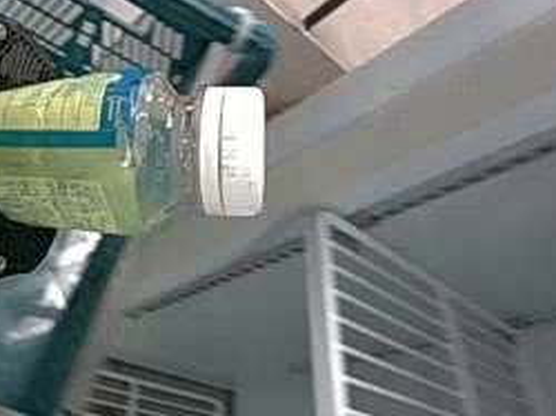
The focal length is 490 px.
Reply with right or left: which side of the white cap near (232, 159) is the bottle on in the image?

left

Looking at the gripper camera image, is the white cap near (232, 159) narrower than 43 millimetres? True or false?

true

